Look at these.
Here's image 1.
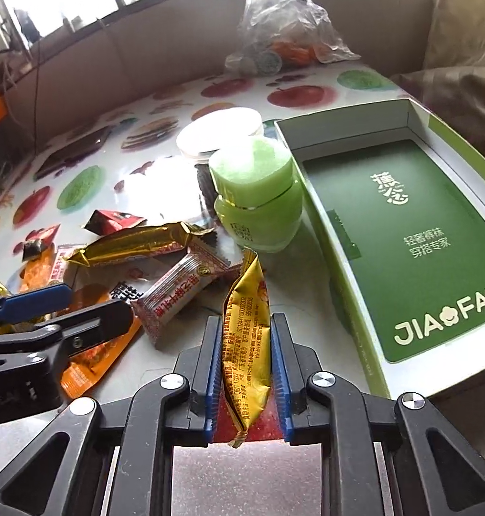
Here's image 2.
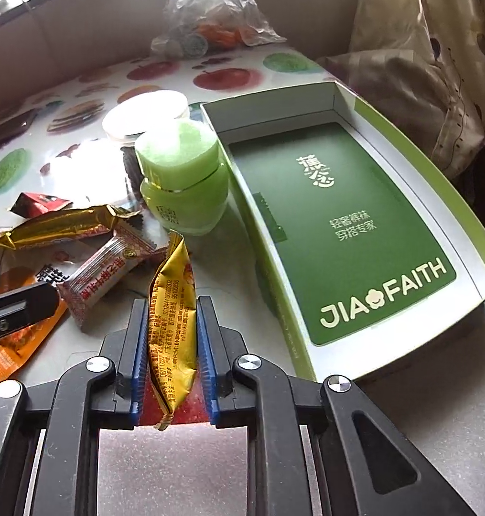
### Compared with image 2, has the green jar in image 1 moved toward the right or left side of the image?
Right

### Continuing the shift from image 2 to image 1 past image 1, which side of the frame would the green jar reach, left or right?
Right

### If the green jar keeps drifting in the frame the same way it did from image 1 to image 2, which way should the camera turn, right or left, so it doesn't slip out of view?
Left

